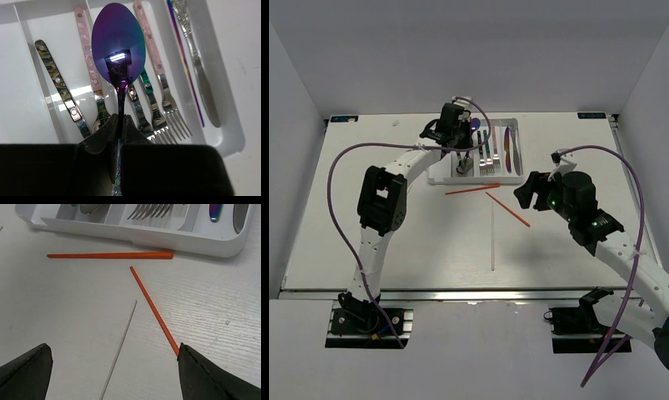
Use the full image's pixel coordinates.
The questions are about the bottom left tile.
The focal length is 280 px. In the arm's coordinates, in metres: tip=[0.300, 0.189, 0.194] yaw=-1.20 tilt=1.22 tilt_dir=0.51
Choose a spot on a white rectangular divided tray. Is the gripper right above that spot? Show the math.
White rectangular divided tray: at (133, 235)
Where the gripper would land: (178, 381)
Error right in the picture ≈ -0.040 m
Error up in the picture ≈ 0.174 m
Picture right, in the arm's axes = (cos(yaw), sin(yaw)) = (cos(-1.20), sin(-1.20)) = (0.362, -0.932)
Picture up, in the arm's axes = (-sin(yaw), cos(yaw)) = (0.932, 0.362)
Move = error right × picture right + error up × picture up = -0.040 × (0.362, -0.932) + 0.174 × (0.932, 0.362) = (0.148, 0.100) m
Goal = tip + move = (0.300, 0.189) + (0.148, 0.100) = (0.448, 0.289) m
Distance to move = √(0.148² + 0.100²) = 0.179 m
Lined up (within 0.02 m)? 0.179 ≥ 0.02, so no
